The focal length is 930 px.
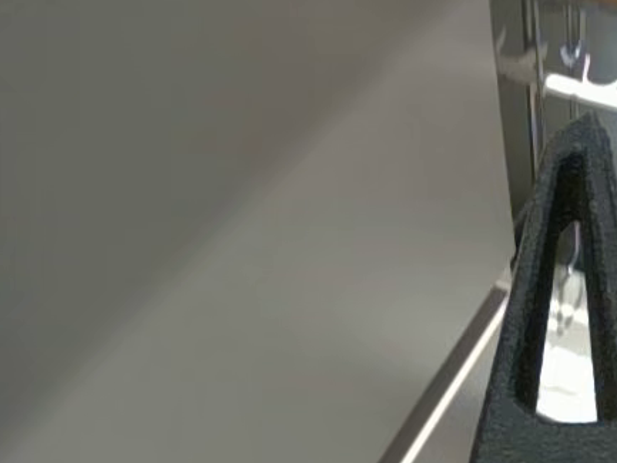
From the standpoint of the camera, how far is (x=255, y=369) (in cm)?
39.1

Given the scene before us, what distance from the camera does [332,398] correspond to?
0.453 metres

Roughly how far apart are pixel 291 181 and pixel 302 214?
2.0cm

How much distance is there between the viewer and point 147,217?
312 mm

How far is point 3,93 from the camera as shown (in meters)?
0.254

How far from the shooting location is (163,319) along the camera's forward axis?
336 mm

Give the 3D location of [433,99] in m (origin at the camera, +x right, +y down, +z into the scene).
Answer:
(0.060, -0.064, 0.439)

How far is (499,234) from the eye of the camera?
1.826 ft

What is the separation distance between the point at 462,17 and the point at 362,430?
0.218m

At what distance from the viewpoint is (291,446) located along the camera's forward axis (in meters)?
0.436

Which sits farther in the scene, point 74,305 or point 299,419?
point 299,419

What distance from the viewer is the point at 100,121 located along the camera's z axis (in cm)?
28.2

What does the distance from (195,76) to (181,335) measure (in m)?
0.095

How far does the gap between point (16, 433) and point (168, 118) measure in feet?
0.339

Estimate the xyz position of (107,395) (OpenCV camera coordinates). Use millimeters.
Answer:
(-63, 53, 326)

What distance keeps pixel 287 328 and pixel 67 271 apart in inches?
4.95

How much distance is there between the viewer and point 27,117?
0.262 metres

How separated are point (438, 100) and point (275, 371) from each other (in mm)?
149

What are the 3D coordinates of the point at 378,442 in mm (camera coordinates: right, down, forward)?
(39, 114, 509)
